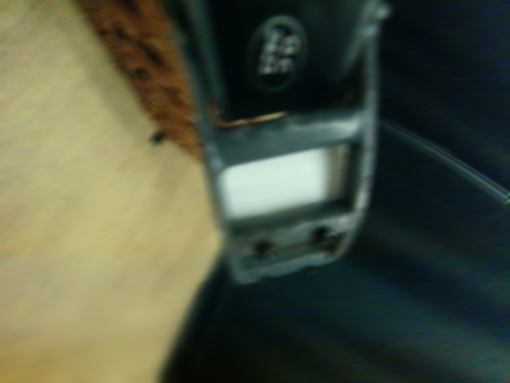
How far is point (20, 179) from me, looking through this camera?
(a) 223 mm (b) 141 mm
b
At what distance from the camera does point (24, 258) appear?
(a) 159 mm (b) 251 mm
a
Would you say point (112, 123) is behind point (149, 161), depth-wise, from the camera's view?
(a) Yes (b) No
b
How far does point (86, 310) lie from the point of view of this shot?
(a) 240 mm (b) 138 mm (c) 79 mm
a
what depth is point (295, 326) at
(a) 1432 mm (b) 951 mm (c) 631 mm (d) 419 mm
c
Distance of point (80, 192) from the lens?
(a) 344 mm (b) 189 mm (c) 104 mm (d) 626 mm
b
